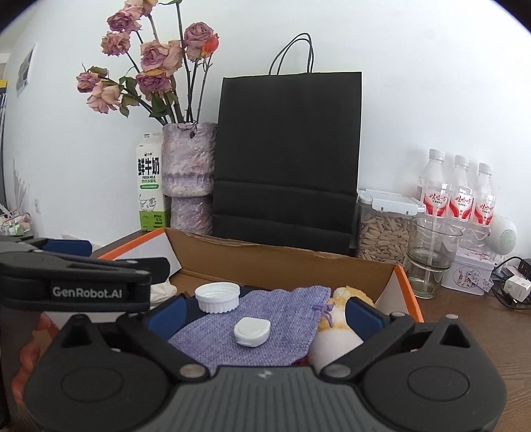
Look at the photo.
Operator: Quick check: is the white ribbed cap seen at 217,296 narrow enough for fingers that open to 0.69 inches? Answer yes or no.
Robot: No
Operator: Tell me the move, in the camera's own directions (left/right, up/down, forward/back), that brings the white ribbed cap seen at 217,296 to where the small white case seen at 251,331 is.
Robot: Right: 1.2 inches, down: 0.8 inches, back: 1.3 inches
